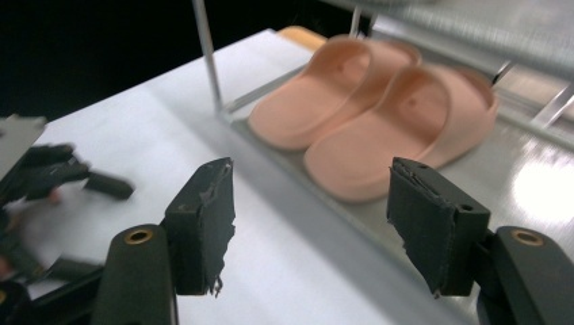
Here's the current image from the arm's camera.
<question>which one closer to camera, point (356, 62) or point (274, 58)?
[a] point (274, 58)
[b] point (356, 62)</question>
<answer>b</answer>
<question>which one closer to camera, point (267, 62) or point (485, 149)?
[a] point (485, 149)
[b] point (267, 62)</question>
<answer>a</answer>
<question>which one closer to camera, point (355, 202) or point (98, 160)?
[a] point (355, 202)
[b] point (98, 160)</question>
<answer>a</answer>
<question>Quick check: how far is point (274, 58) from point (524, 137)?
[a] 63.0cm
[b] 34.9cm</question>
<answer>b</answer>
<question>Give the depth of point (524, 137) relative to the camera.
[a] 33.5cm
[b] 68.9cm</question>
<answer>a</answer>
